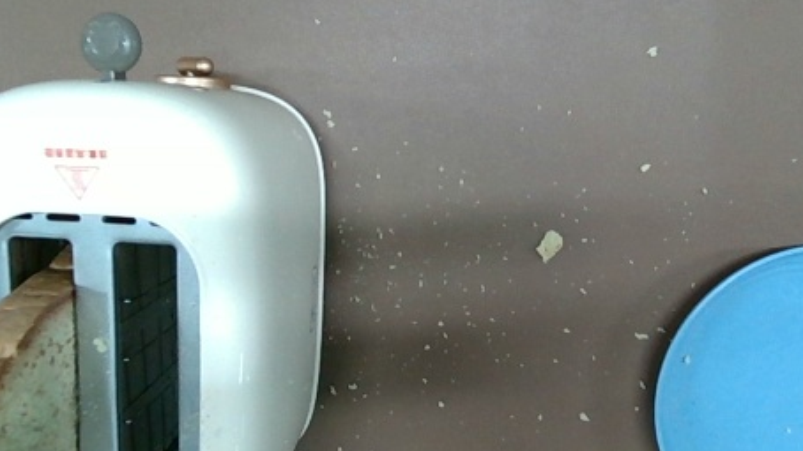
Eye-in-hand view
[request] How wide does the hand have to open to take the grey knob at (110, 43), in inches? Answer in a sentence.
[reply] Side to side, the width of the grey knob at (110, 43) is about 0.9 in.
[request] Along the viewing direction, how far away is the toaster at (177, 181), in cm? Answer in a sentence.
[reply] Along the camera's viewing axis, the toaster at (177, 181) is 25.8 cm out.
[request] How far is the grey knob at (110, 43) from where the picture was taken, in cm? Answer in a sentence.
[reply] From the lens, the grey knob at (110, 43) is about 26.9 cm away.
